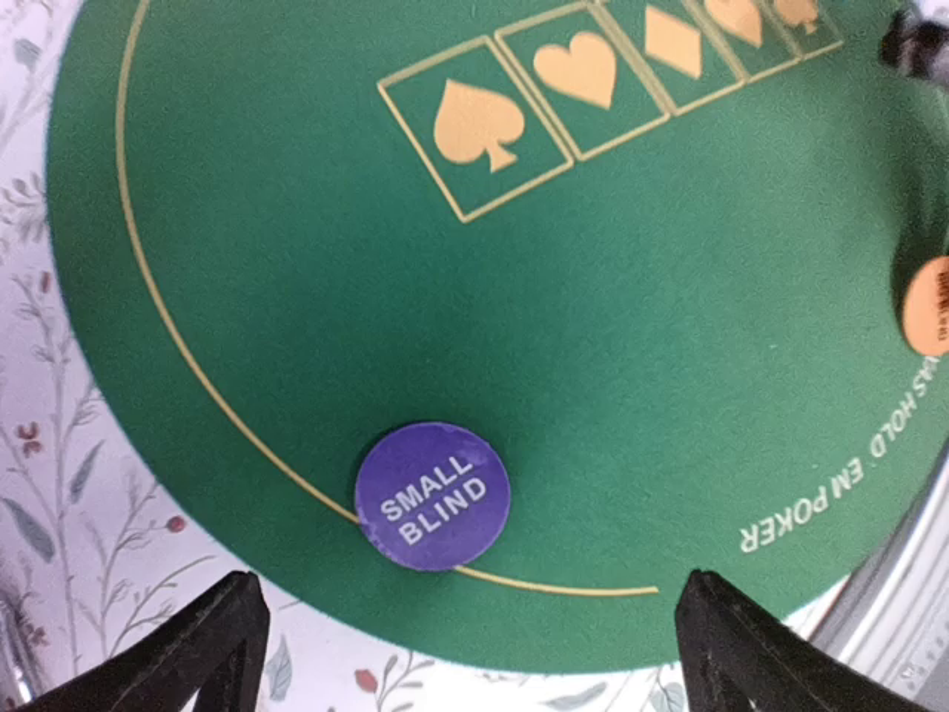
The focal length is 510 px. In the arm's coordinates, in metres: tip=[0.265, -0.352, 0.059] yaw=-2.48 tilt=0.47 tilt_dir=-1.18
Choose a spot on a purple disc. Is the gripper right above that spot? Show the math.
Purple disc: at (433, 488)
Spot straight below the gripper: (448, 521)
Offset right in the picture ≈ -0.005 m
Offset up in the picture ≈ 0.010 m
Picture right, in the arm's axes = (cos(yaw), sin(yaw)) = (cos(-2.48), sin(-2.48)) = (-0.789, -0.614)
Picture up, in the arm's axes = (-sin(yaw), cos(yaw)) = (0.614, -0.789)
Move = offset right × picture right + offset up × picture up = -0.005 × (-0.789, -0.614) + 0.010 × (0.614, -0.789) = (0.010, -0.005) m
Goal = tip + move = (0.265, -0.352) + (0.010, -0.005) = (0.275, -0.357) m
Distance to move = √(0.010² + (-0.005)²) = 0.011 m
Lined up (within 0.02 m)? 0.011 < 0.02, so yes
